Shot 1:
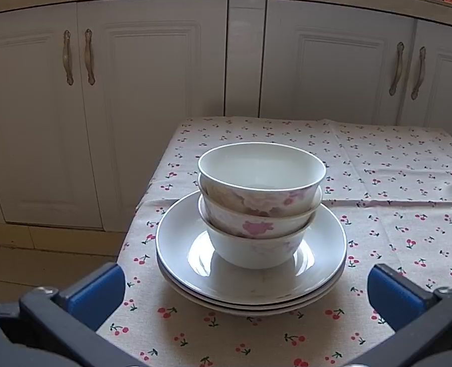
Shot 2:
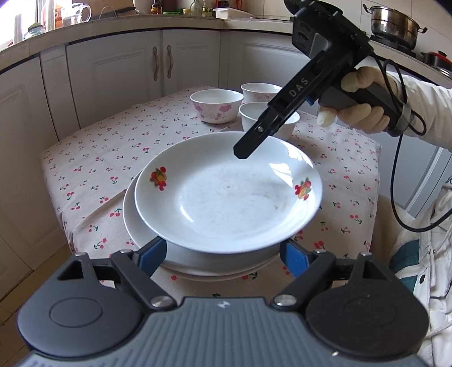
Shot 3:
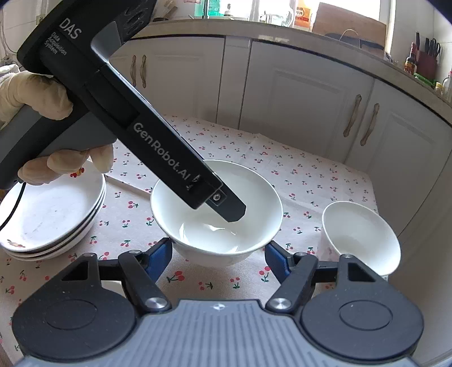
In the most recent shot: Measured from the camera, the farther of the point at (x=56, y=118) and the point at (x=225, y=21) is the point at (x=225, y=21).
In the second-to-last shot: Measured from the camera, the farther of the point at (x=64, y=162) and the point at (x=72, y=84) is the point at (x=72, y=84).
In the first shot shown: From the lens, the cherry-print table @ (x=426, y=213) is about 44.6 cm away.
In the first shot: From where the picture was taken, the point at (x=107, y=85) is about 88.2 cm away.
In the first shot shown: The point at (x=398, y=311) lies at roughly 10.6 cm from the camera.
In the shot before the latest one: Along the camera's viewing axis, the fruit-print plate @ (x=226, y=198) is 19.7 cm out.
